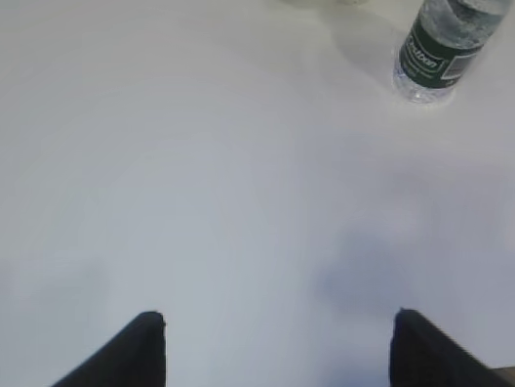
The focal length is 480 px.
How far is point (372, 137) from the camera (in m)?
0.419
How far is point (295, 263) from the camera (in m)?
0.379
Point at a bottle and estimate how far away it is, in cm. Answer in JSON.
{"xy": [452, 29], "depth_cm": 34.5}
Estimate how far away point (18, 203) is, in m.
0.383
